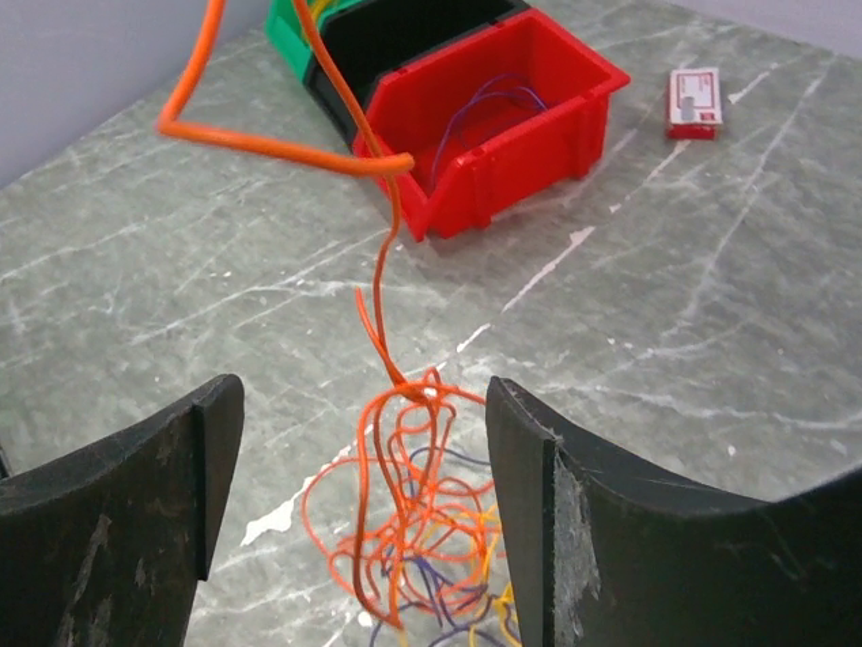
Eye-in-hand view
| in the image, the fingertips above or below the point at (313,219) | below |
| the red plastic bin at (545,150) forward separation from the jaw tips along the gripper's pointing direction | 0.285 m |
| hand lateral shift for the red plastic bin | 0.120 m to the right |
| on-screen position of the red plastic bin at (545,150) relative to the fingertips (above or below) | above |
